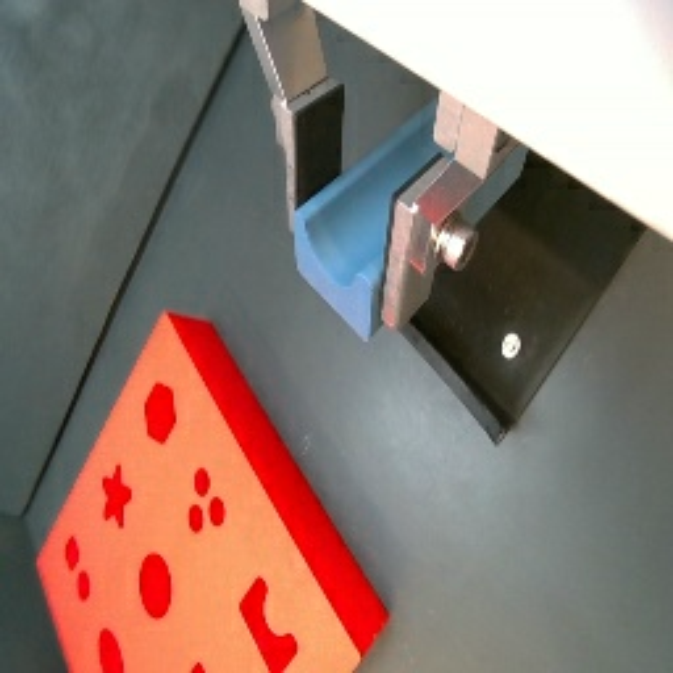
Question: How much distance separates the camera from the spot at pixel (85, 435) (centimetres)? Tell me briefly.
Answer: I'd say 43.3 cm.

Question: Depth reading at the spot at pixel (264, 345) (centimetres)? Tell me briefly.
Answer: Around 33.3 cm.

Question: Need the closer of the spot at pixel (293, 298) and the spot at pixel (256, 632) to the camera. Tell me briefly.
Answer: The spot at pixel (256, 632) is closest.

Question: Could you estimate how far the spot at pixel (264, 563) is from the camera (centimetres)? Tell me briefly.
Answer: Somewhere near 26.1 cm.

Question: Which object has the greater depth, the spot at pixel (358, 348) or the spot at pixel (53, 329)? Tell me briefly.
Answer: The spot at pixel (53, 329), by depth.

